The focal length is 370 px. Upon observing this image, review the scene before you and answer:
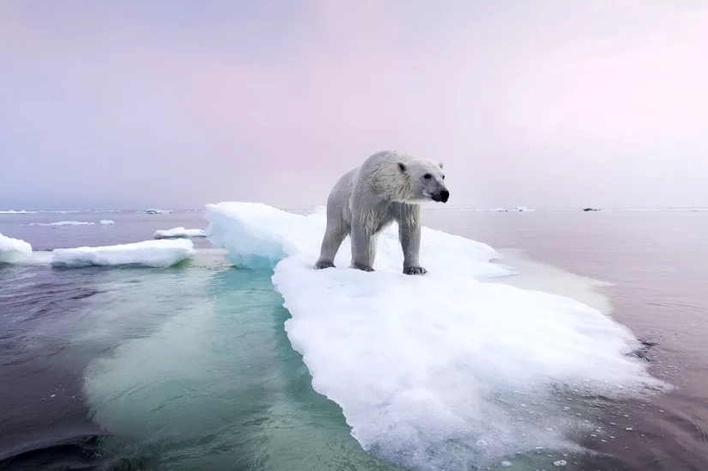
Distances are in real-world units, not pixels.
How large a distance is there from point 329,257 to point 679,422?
4.18 meters

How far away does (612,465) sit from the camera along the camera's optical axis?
1.84 m

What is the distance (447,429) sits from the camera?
210cm

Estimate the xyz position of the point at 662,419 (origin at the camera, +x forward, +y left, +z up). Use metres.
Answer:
(2.25, -1.74, -1.05)

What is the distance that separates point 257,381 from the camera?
2931 mm

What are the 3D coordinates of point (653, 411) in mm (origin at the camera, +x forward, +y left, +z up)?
(2341, -1757, -1040)

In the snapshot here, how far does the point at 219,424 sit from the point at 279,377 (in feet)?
2.51

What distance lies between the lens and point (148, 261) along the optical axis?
32.3ft

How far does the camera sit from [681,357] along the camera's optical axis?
3.26 metres

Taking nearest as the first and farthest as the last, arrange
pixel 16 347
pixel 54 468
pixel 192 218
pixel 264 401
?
pixel 54 468
pixel 264 401
pixel 16 347
pixel 192 218

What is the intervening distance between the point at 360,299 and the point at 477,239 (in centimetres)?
1435

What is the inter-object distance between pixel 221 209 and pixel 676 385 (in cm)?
916

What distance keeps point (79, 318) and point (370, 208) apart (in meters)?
4.23

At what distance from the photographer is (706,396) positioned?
2554mm

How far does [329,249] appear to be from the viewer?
5.72 metres

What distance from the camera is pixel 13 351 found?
3.53 metres

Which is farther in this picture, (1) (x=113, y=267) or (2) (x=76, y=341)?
(1) (x=113, y=267)

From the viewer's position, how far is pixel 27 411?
94.5 inches

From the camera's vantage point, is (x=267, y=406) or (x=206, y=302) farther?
(x=206, y=302)

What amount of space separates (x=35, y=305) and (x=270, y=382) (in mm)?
5012

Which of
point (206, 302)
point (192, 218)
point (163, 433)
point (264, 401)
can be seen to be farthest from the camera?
point (192, 218)

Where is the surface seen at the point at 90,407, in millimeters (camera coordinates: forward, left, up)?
(2488, 1856, -1209)

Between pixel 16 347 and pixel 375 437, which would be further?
pixel 16 347
